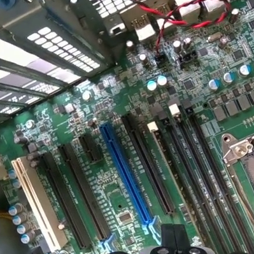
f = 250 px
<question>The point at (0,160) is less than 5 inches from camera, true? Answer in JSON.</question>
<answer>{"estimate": false}</answer>
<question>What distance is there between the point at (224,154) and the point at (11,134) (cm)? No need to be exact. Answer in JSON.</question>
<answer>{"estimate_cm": 19}</answer>
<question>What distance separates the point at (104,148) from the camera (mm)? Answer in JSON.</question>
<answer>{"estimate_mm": 224}</answer>
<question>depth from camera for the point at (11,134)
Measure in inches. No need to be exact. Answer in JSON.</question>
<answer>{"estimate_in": 10}</answer>
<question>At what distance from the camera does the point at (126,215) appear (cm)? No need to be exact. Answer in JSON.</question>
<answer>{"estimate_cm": 22}</answer>
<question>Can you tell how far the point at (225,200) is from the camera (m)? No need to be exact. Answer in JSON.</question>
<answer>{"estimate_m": 0.20}</answer>
